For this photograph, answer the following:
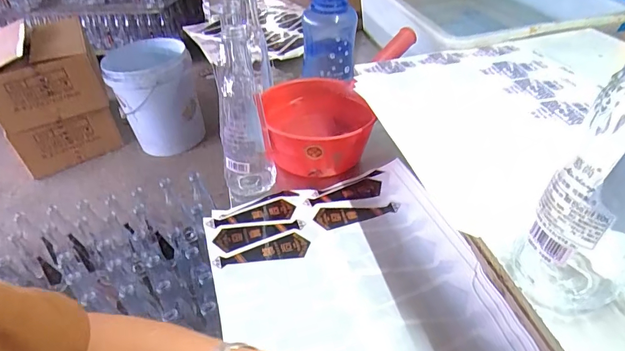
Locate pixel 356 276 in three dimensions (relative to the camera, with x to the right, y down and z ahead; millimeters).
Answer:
(48, 109, 439)

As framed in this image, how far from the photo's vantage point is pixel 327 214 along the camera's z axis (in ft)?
1.688

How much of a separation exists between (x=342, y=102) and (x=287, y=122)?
9.5cm

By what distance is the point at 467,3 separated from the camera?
1130 millimetres

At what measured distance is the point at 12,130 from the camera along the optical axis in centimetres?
152.3

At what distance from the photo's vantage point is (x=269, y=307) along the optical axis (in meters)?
0.409

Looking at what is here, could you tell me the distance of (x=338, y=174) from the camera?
1.930ft

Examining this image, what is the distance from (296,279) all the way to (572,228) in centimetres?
26.7

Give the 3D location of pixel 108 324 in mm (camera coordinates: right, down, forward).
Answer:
(-138, 101, 275)

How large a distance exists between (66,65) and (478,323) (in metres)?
1.644

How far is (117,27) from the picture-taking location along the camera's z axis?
2201 millimetres

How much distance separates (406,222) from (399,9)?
701 mm

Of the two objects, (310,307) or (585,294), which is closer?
(585,294)

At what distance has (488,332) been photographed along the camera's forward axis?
382 mm

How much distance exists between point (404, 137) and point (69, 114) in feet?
4.847

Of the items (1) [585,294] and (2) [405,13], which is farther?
(2) [405,13]

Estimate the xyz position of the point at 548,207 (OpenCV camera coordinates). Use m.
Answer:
(0.149, 0.020, 0.256)

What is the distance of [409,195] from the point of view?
53.0 cm

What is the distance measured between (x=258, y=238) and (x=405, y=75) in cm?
31.0

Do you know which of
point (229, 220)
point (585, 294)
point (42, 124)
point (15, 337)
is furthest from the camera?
point (42, 124)

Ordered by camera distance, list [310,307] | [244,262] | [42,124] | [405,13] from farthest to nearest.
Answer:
[42,124] > [405,13] > [244,262] > [310,307]

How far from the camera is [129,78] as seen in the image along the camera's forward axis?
1.480m

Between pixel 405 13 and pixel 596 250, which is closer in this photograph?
pixel 596 250
